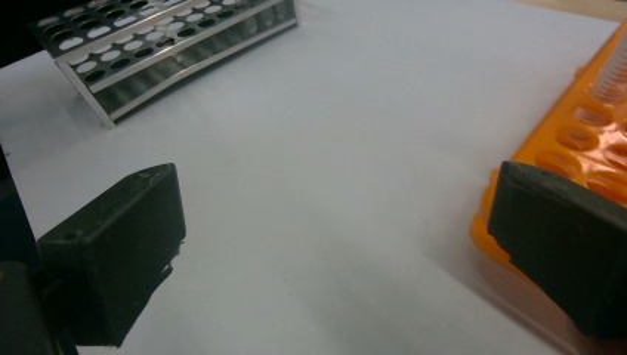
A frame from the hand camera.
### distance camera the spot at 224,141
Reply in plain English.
Somewhere near 26.9 cm.

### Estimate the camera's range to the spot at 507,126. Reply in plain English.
23.8 cm, roughly.

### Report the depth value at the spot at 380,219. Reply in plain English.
Roughly 20.1 cm from the viewpoint.

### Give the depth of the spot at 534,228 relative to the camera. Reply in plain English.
7.3 cm or so.

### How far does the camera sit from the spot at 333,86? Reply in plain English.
I'd estimate 29.9 cm.

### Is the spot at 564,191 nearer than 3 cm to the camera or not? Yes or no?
no

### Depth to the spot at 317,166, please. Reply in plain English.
Roughly 23.7 cm from the viewpoint.

